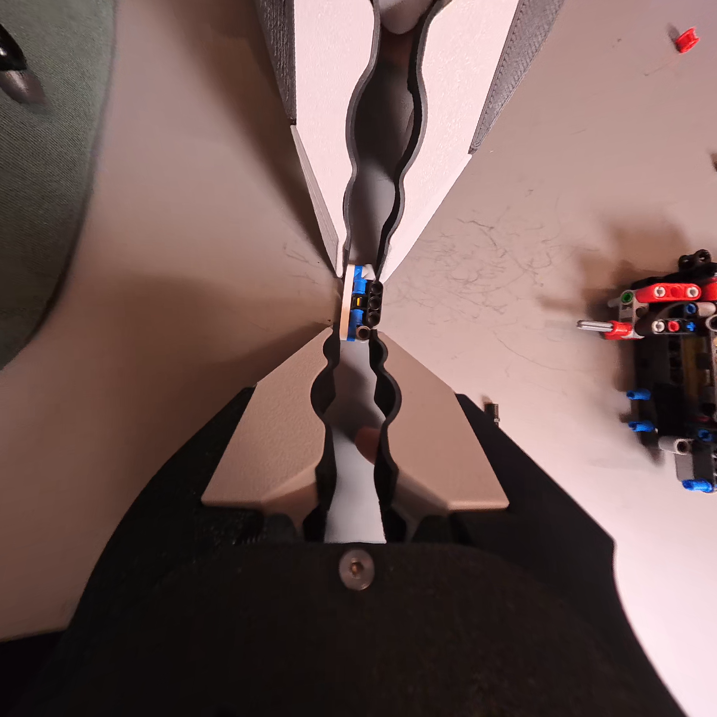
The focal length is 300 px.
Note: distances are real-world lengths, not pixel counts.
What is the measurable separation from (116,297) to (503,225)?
20.7 cm

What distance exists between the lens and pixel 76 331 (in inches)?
5.88

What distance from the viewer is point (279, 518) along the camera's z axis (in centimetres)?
6.0

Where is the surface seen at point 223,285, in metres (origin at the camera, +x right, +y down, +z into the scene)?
(-0.070, -0.037, 0.155)

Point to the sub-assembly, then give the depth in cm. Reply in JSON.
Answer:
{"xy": [360, 302], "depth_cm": 15.3}

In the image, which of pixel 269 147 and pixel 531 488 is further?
pixel 269 147

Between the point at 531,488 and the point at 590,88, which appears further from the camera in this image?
the point at 590,88

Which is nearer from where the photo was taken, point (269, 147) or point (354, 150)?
point (354, 150)

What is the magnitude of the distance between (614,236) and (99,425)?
11.31 inches

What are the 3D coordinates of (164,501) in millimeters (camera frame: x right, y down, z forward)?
(-41, 30, 63)

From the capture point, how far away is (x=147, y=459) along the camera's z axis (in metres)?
0.146

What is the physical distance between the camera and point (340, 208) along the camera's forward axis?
12.5cm

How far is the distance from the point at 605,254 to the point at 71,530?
30.5 cm

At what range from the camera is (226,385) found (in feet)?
0.495

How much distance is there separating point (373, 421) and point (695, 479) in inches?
5.87

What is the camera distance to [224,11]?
16.8cm

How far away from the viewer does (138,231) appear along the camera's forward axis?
15.5 centimetres

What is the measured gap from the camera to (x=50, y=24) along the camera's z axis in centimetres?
13.5
